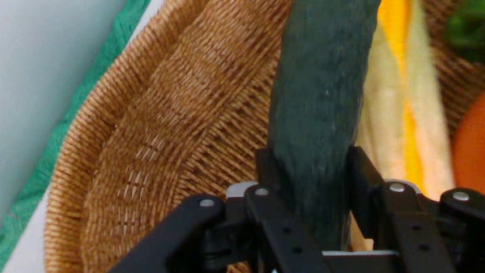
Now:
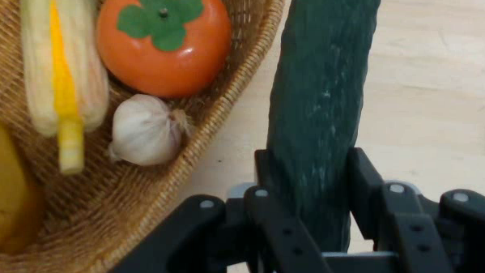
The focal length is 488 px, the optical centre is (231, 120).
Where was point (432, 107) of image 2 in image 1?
out of view
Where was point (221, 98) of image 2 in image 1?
out of view
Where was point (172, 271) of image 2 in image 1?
on the gripper
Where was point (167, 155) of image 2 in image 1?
out of view
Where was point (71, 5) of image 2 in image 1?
[429, 112]
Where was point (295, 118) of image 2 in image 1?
moved
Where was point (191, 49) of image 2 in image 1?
out of view
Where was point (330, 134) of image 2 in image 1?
moved
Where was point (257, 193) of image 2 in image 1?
on the gripper
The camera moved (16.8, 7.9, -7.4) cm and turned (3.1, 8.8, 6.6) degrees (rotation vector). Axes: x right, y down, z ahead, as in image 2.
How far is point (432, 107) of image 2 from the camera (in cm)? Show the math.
In image 1: out of view, so can't triangulate
Depth ≈ 38.0 cm
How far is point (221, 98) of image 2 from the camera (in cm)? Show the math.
In image 1: out of view, so can't triangulate
Depth ≈ 29.5 cm
